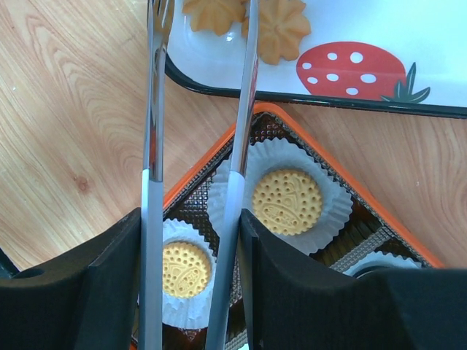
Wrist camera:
1. From the camera's view, which side of the gripper is the cookie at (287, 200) not on, left or right?
left
2. Would shoving the strawberry-print plate at (417, 57) leftward bring it closer to the middle of the picture?
yes
